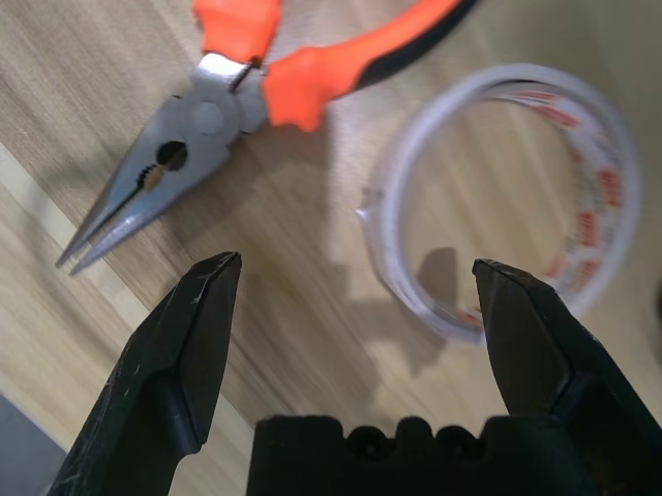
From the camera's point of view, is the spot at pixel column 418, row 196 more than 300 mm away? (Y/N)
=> N
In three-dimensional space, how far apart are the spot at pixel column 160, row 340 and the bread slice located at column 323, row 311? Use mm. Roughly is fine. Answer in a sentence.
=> I can't see the bread slice here.
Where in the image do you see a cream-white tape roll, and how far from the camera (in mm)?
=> column 415, row 176, 138 mm
